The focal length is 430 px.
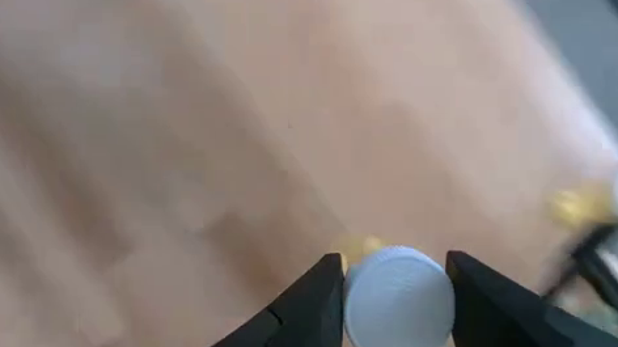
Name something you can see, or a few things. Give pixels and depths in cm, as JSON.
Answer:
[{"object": "yellowish bottle", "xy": [398, 304], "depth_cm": 8.8}]

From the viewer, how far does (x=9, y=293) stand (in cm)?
35.1

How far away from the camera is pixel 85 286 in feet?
1.172

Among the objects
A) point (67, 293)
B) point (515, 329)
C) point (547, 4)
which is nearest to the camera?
point (515, 329)

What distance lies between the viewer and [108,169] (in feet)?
1.232

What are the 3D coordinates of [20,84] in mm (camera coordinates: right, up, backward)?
(-235, 72, -381)

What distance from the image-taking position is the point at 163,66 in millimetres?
397

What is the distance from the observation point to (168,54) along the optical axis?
399 mm

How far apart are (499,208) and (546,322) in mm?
266

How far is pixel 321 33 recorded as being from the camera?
0.415 metres

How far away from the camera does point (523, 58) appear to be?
0.310m

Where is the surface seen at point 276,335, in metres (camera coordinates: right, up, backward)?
(-0.005, -0.024, -0.064)

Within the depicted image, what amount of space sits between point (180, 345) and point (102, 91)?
0.224m

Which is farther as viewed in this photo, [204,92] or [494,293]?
[204,92]

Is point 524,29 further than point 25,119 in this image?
No

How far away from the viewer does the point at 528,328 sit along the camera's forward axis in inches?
2.43

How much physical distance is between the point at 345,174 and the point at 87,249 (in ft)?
0.731

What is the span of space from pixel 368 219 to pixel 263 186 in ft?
0.326
